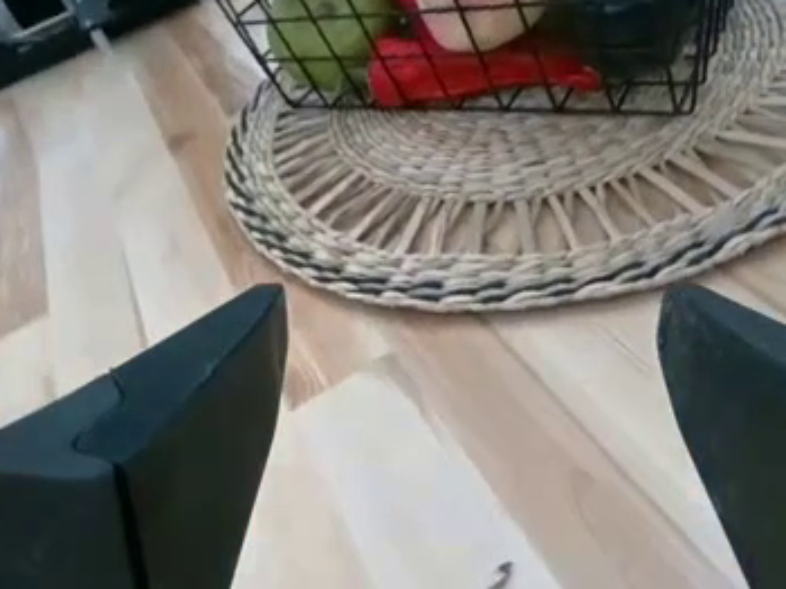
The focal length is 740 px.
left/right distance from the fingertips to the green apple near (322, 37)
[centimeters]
5.4 centimeters left
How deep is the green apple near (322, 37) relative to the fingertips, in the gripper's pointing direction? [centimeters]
about 31.1 centimeters
